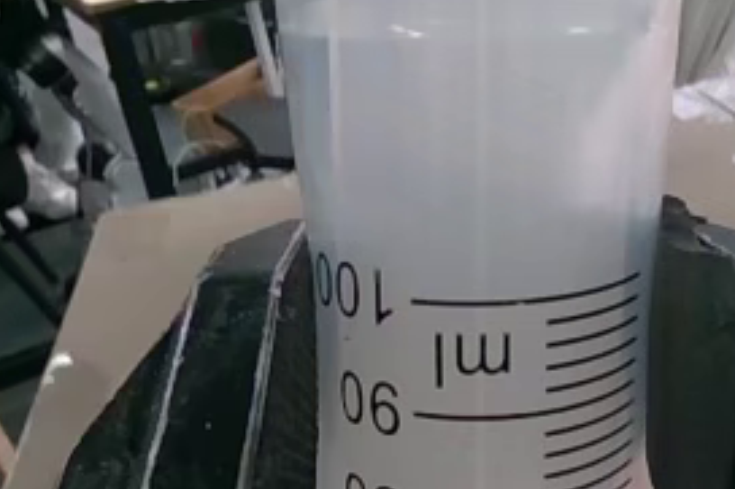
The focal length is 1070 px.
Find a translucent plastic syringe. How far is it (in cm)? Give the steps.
Location: (479, 55)
Opposite edges: (301, 170), (663, 170)
Apparent size = 663 - 301 = 362 px
True size ~ 3.1 cm
Distance from the camera = focal length * true size / apparent size = 1070 * 3.1 / 362 = 9.2 cm
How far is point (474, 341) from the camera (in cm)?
8.9
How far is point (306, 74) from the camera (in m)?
0.092
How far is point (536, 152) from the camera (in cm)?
8.5
